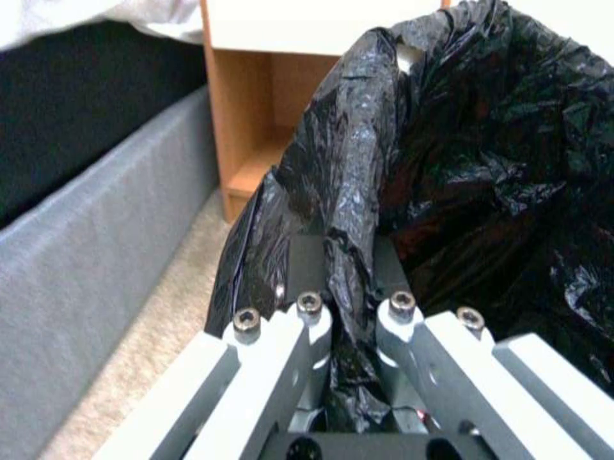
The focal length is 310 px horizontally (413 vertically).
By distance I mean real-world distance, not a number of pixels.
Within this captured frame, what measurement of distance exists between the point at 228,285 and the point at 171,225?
47.3 cm

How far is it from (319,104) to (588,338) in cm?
21.2

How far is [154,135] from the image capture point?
0.515m

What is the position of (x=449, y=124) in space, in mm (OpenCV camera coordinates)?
(79, -44, 172)

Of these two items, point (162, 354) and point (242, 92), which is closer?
point (162, 354)

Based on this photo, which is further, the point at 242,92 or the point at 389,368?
the point at 242,92

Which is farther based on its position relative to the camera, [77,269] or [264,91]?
[264,91]

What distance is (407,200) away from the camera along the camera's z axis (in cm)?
19.1

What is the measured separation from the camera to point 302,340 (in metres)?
0.086

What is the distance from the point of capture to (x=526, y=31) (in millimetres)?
154

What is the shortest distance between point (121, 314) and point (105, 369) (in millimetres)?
59

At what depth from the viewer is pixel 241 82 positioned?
0.633 m

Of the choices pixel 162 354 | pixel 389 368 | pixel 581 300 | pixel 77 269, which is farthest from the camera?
pixel 162 354

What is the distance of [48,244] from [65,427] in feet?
0.582

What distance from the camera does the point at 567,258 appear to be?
20.4 cm

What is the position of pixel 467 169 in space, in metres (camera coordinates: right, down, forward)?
(0.099, -0.028, 0.191)

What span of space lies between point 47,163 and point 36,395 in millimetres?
199

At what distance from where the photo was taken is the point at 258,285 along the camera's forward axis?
0.130 metres

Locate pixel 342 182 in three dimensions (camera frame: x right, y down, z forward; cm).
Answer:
(1.2, -1.2, 10.7)

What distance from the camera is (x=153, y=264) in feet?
1.724

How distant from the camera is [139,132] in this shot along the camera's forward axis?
50.7 centimetres

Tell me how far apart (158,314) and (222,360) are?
48.3cm

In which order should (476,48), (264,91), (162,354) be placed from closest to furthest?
(476,48) < (162,354) < (264,91)
